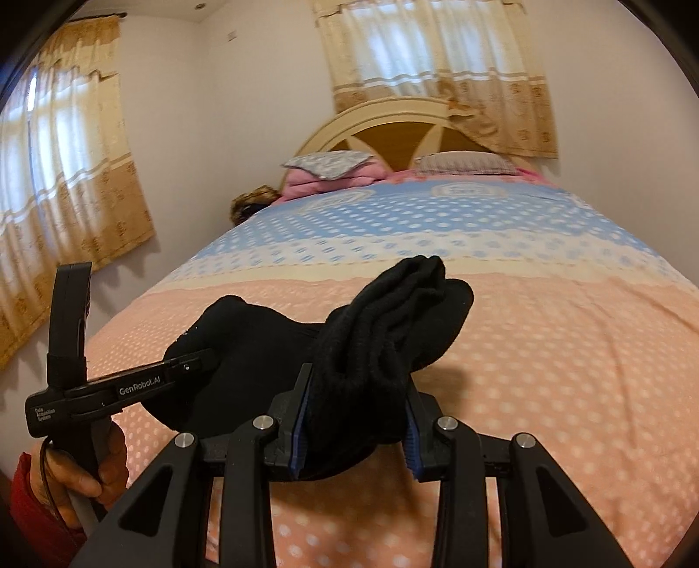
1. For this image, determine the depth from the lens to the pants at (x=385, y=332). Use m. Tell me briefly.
0.11 metres, roughly.
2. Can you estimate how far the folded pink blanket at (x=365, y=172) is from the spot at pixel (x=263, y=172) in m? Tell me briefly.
About 1.02 metres.
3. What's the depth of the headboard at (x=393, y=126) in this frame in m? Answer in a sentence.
The headboard at (x=393, y=126) sits about 1.50 metres away.
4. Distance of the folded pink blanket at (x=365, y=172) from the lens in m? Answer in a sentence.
I'd say 1.37 metres.
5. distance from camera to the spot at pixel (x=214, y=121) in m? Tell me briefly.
Estimated at 1.71 metres.
